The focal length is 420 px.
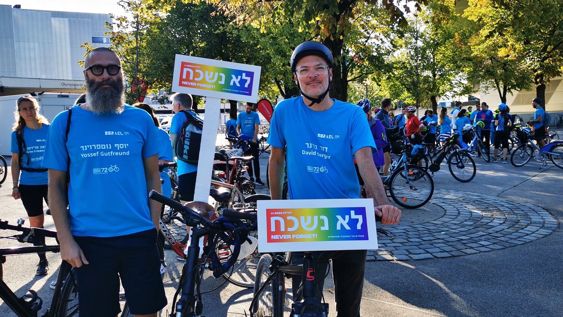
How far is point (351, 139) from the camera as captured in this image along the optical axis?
7.64 feet

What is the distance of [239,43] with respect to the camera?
22953 millimetres

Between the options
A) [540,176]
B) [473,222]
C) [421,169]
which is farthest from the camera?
[540,176]

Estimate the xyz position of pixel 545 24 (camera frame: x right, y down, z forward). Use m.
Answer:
(12.70, -6.42, 20.36)

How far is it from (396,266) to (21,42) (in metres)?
56.1

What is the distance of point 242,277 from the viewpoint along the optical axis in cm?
457

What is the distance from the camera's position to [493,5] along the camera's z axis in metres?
8.55

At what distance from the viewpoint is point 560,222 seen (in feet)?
21.7

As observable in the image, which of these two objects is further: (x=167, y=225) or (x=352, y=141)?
(x=167, y=225)

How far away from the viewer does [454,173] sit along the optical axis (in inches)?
433

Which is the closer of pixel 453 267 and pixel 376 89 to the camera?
pixel 453 267

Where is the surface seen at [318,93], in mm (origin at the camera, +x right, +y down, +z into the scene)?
(206, -362, 2365)

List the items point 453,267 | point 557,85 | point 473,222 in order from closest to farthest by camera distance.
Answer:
point 453,267 < point 473,222 < point 557,85

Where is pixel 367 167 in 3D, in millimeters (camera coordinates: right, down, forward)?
(462, 47, 2270)

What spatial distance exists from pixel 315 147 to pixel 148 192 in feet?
3.60

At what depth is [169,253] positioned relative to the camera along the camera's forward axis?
18.8ft

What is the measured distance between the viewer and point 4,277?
481 centimetres

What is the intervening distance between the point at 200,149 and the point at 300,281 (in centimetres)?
172

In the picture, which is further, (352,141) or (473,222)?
(473,222)

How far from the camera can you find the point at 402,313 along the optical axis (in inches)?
149

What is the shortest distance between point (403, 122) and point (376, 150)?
49.9ft

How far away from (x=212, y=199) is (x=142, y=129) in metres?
1.17

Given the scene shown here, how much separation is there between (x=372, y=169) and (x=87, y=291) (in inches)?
66.0
